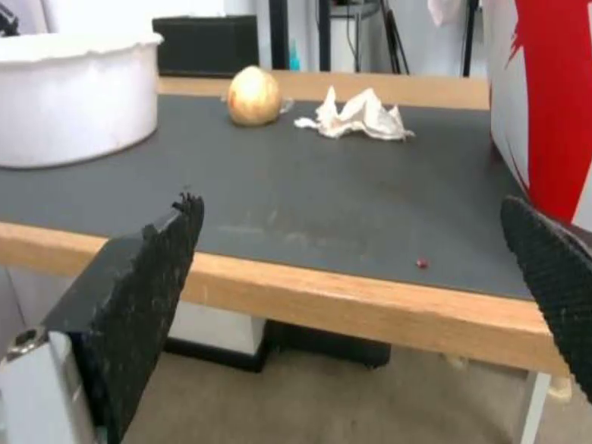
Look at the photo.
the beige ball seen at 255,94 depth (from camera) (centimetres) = 50
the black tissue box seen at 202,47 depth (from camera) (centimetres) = 82
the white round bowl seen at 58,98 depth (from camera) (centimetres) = 38
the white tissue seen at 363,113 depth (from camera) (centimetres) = 48
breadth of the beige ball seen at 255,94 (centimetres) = 7
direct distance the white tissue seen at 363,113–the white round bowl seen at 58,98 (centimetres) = 34
